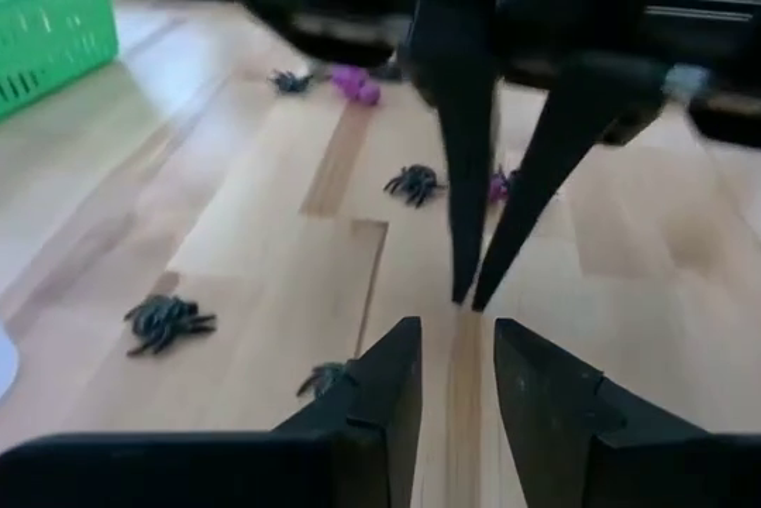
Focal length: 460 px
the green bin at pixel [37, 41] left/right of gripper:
Left.
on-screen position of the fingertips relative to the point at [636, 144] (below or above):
Below.
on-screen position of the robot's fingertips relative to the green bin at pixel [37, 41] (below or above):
Below.
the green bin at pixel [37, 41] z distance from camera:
26.1cm.
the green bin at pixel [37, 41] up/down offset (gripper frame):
8.4cm up.
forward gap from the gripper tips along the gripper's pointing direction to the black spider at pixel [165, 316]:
5.1cm.
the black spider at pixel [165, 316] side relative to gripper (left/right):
Left.
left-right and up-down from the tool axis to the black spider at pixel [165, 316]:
10.2cm left, 2.1cm down.
